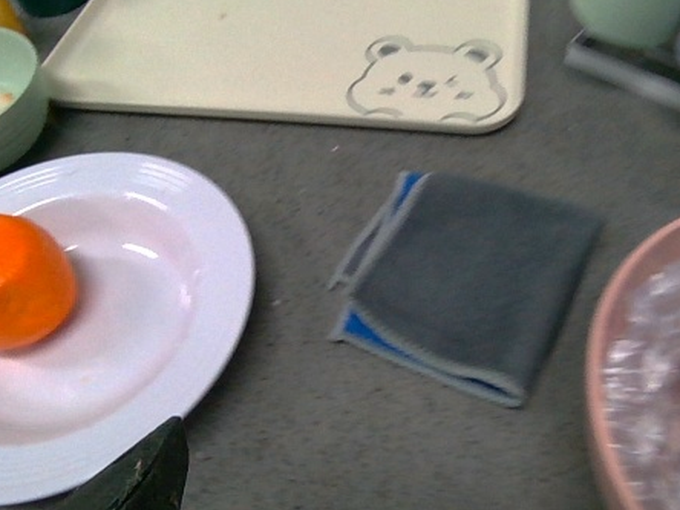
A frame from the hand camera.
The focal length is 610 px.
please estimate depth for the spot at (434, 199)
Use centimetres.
37.2 cm
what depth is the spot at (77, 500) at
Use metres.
0.078 m
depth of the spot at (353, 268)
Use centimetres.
36.5 cm
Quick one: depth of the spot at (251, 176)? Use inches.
17.1 in
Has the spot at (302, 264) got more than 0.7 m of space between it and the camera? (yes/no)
no
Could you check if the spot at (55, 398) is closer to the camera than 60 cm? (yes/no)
yes
